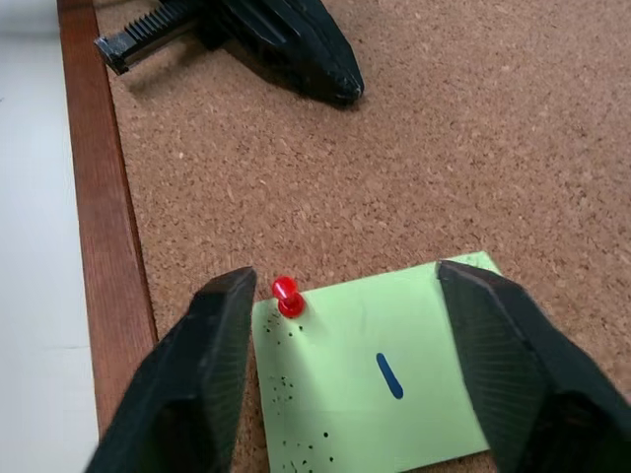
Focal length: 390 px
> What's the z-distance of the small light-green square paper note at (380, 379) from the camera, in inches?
4.1 in
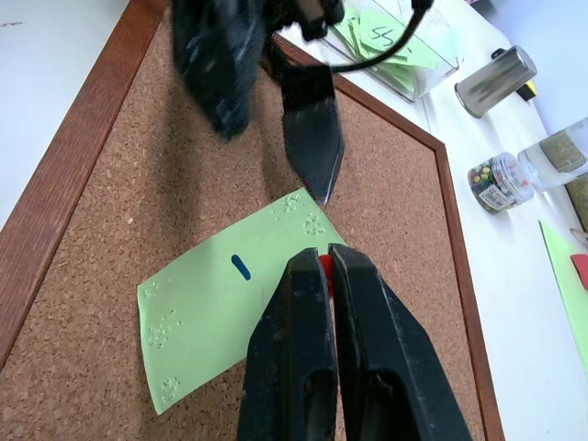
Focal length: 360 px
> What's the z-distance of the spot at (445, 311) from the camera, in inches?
10.0 in
